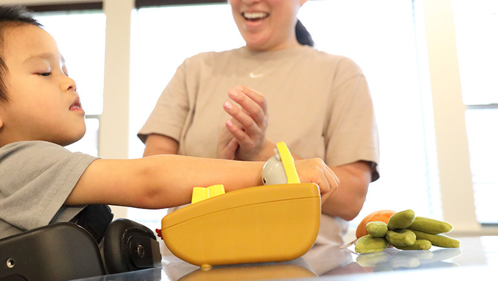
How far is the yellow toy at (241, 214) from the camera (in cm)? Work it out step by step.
Edge pixels: (179, 259), (318, 186)
Real size: about 17.7 cm
Size in pixels = sqrt((318 - 179)^2 + (259 - 186)^2) = 157 px
Focal length: about 540 px
Depth = focal length * real size / size in pixels = 540 * 17.7 / 157 = 60.9 cm
